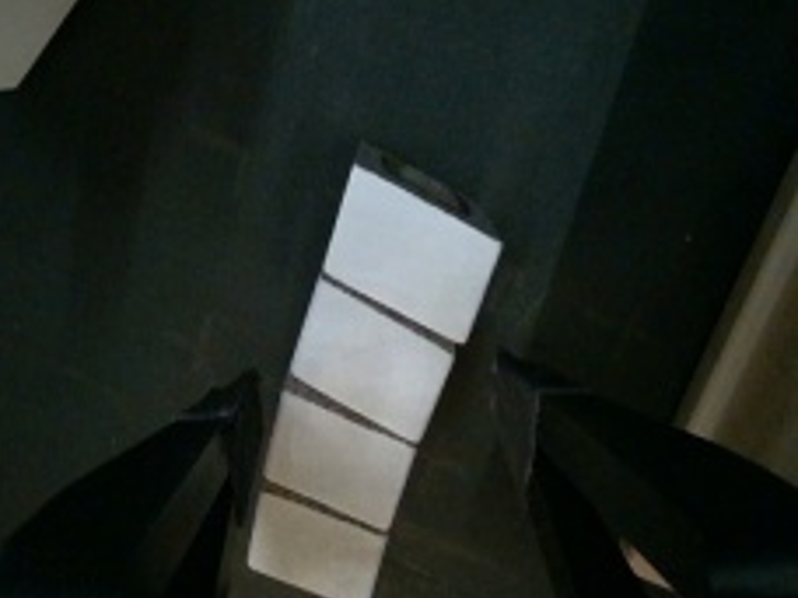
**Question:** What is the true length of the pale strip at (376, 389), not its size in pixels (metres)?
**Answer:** About 0.037m

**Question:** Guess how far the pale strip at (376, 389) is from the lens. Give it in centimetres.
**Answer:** About 14.3cm

